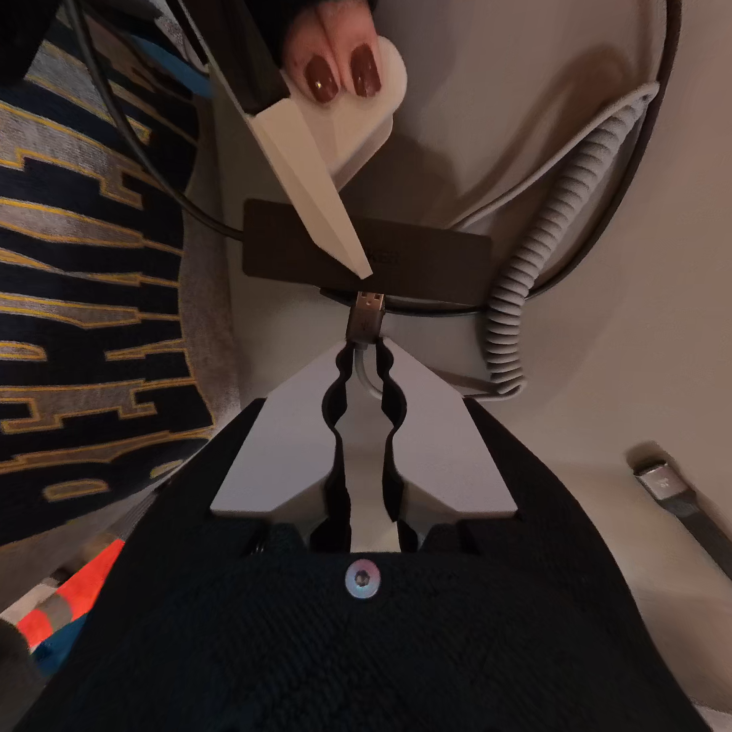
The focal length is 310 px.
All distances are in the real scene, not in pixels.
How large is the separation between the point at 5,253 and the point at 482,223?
0.232 meters

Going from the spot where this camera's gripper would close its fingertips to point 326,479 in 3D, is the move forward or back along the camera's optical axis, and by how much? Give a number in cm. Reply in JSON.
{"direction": "back", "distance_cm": 8.3}

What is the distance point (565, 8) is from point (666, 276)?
0.127m

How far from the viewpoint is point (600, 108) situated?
13.9 cm

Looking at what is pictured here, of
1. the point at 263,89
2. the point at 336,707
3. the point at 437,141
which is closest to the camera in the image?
the point at 336,707

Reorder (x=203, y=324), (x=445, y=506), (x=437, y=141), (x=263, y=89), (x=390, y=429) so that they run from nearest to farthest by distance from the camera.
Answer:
(x=445, y=506)
(x=263, y=89)
(x=437, y=141)
(x=390, y=429)
(x=203, y=324)

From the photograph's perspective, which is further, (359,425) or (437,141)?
(359,425)

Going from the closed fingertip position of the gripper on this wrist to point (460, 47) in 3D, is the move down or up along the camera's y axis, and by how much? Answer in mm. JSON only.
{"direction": "up", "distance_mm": 142}

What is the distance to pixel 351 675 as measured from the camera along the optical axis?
1.60 inches

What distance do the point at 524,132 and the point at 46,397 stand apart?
0.280 meters

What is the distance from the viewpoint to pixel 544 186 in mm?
151

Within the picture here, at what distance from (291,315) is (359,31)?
14.4 centimetres

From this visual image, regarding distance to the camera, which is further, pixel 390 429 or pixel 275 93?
pixel 390 429

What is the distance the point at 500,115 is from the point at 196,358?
241 millimetres

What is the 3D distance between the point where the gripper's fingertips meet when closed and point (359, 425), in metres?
0.084

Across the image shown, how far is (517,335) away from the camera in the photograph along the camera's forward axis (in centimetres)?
16.6

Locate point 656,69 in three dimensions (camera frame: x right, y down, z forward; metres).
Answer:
(0.123, -0.126, 0.130)

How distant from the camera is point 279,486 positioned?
0.069 meters

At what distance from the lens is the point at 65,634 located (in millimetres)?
973

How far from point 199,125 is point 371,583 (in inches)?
11.25

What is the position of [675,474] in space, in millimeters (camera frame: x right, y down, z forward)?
(156, 54, 155)

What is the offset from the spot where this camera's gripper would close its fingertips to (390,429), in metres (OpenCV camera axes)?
(0.017, 0.056, 0.055)

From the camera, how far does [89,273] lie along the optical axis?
6.66 inches

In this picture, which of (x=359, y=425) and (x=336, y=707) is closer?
(x=336, y=707)

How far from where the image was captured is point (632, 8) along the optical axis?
0.129m

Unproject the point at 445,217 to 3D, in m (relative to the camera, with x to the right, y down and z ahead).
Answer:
(0.044, -0.082, 0.169)

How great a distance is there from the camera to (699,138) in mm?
131
